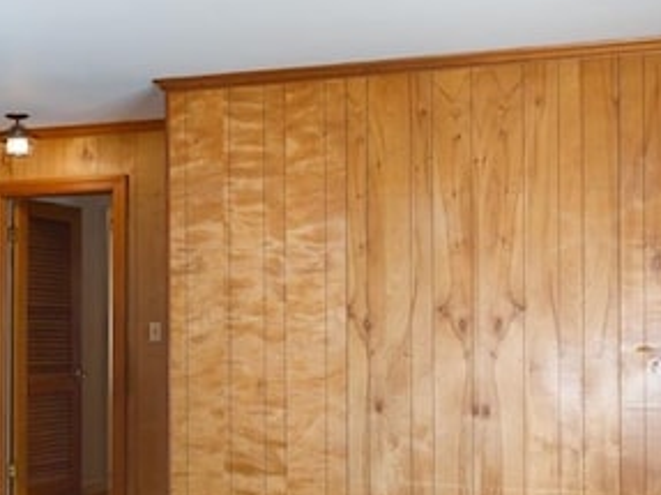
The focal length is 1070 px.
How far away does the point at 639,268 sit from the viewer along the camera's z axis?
4.97 meters

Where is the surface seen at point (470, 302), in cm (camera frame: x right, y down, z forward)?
(66, 27, 514)

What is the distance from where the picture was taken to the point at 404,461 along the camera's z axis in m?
5.17

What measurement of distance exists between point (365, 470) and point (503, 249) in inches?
49.3

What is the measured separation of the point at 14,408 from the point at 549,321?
3.63 m

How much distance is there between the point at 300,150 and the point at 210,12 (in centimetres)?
117

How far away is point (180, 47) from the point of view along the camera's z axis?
4.94m

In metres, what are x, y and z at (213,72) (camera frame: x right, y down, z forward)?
(-0.60, -0.88, 5.45)

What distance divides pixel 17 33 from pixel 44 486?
11.6 feet

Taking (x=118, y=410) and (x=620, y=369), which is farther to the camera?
(x=118, y=410)

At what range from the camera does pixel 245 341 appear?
17.8 ft

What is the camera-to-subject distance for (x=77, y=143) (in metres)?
6.79

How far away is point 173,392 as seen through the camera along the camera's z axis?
551cm

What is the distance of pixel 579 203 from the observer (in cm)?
507

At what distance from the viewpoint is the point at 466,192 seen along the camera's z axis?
17.0ft

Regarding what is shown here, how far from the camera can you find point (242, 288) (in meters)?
5.46

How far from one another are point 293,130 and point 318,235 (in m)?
0.55

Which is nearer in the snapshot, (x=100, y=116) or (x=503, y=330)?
(x=503, y=330)

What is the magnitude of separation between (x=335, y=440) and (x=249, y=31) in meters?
2.00

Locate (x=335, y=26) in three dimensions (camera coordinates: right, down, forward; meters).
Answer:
(0.01, -0.94, 4.67)

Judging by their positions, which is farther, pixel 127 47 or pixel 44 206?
pixel 44 206
